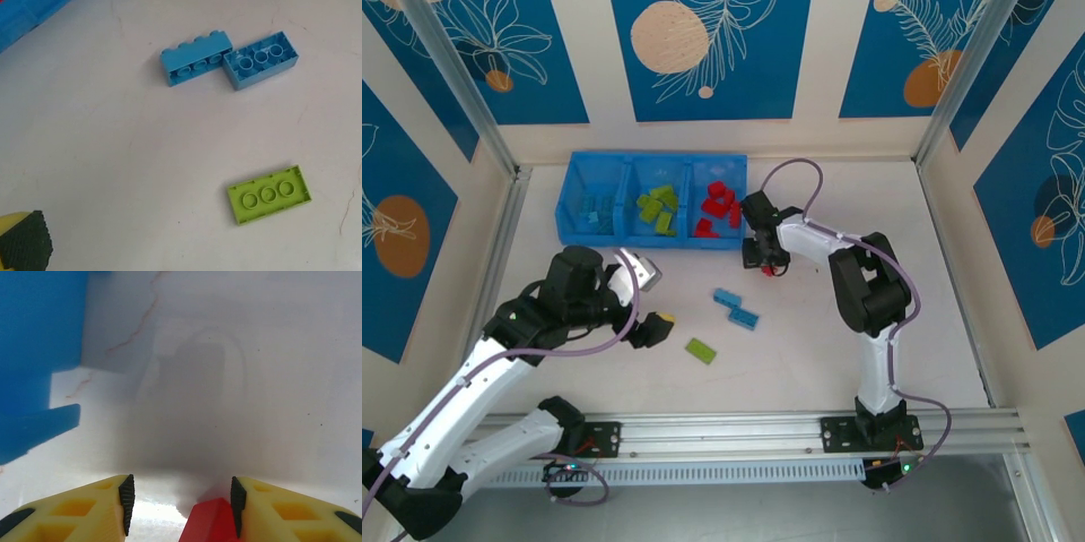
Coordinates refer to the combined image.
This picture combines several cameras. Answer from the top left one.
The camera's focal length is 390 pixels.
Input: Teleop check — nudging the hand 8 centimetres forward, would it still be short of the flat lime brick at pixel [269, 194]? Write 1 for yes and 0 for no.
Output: 1
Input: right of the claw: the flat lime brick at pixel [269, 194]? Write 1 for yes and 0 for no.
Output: 1
